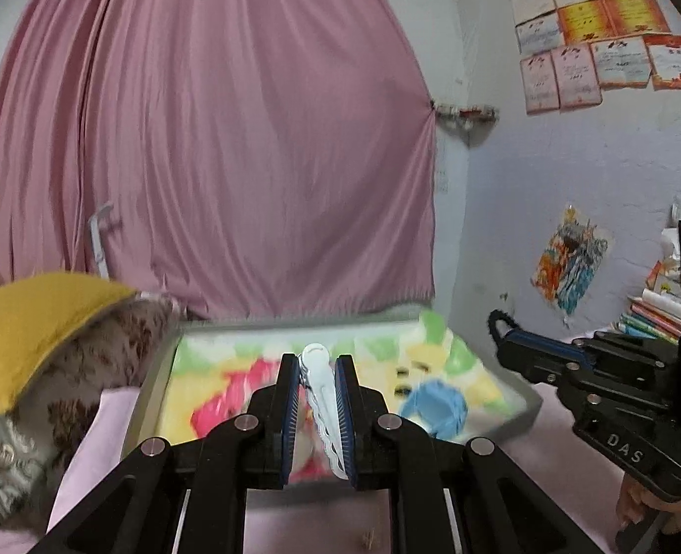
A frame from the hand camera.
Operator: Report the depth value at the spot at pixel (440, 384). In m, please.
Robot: It's 0.242 metres away.
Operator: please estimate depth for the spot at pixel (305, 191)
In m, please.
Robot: It's 1.218 metres away.
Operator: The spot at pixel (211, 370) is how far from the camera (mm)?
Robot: Depth: 307 millimetres.
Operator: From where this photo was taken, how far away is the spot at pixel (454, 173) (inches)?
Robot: Looks like 56.5 inches.
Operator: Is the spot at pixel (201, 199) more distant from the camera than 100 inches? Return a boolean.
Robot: false
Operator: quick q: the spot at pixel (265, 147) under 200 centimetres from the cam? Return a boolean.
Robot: true
